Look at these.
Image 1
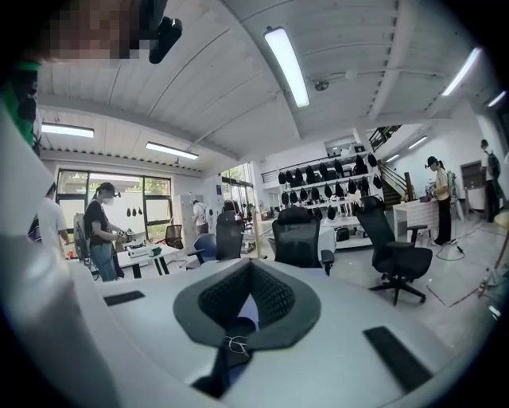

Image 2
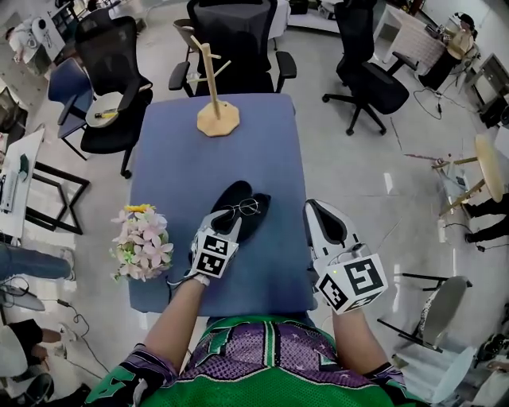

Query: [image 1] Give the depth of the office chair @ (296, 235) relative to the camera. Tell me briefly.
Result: 1.19 m.
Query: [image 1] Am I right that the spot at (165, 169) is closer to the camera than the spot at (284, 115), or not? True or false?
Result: false
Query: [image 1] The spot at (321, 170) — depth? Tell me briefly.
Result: Estimated at 2.10 m.
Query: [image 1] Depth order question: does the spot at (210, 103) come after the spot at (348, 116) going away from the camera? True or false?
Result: false
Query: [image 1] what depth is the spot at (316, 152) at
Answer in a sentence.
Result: That's 7.00 m.
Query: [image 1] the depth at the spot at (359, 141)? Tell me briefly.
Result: Approximately 2.10 m.
